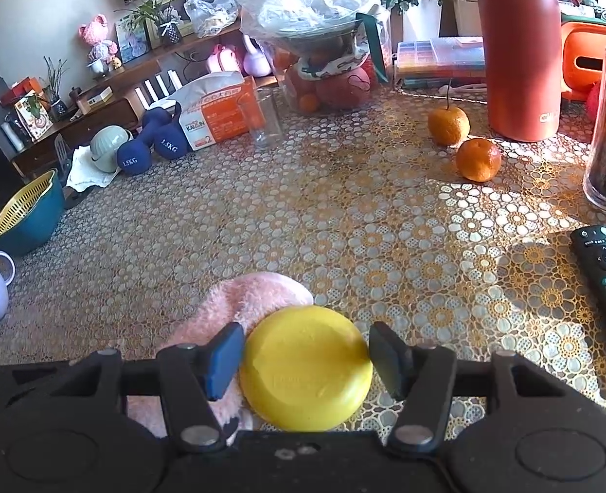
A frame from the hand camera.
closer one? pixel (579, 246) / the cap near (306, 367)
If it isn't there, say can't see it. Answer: The cap near (306, 367)
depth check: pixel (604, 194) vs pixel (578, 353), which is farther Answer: Pixel (604, 194)
